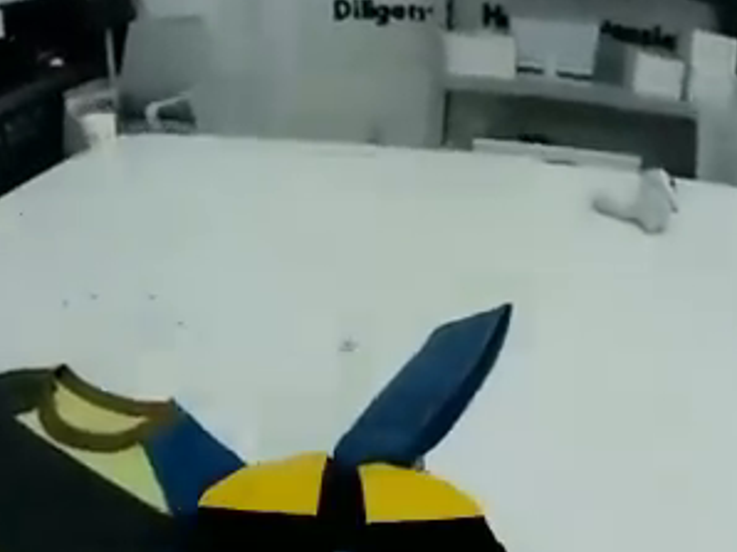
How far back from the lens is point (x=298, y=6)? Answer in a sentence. The distance between the lens and point (x=298, y=6) is 237.2 cm.
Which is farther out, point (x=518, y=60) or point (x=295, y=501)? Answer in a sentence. Seen from the camera, of point (x=518, y=60) and point (x=295, y=501) the further one is point (x=518, y=60).
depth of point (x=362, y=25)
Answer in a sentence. Seen from the camera, point (x=362, y=25) lies at a depth of 238.0 cm.
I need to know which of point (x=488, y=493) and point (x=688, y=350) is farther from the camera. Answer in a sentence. When point (x=488, y=493) and point (x=688, y=350) are compared by camera distance, the farther is point (x=688, y=350).
